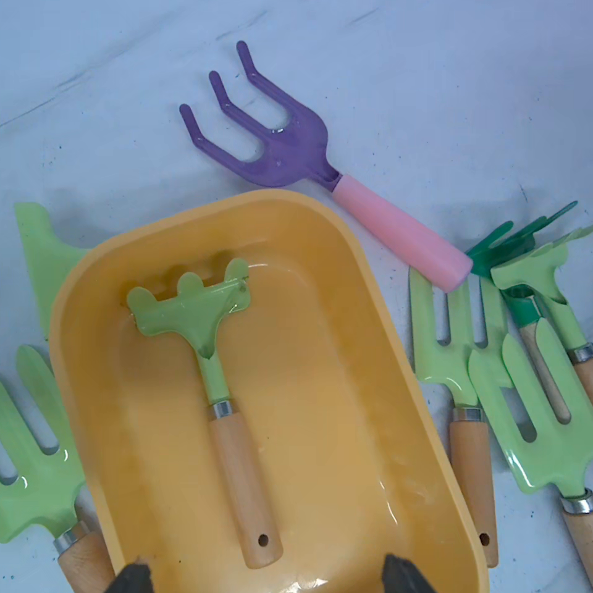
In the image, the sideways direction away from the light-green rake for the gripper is right.
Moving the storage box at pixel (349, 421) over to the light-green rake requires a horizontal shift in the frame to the left.
